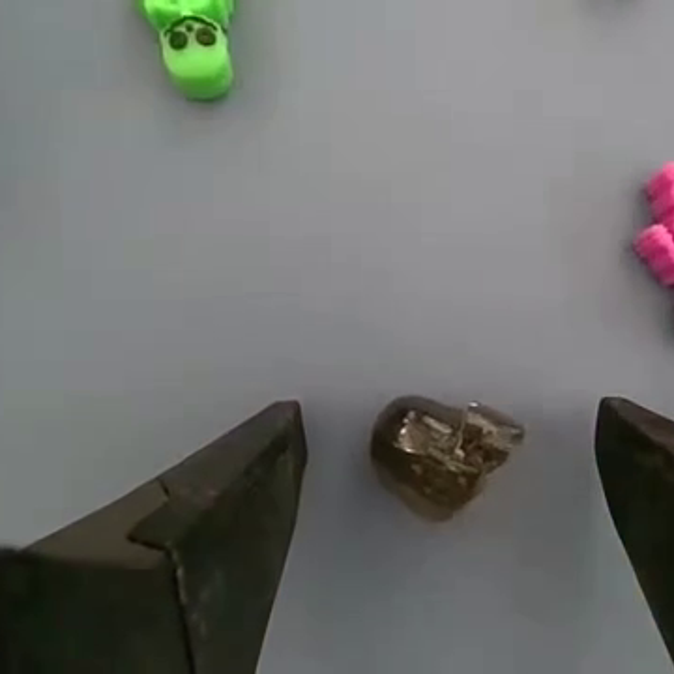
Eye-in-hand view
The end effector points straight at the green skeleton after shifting 43 mm left and 61 mm up.
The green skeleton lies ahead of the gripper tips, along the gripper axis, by 18 mm.
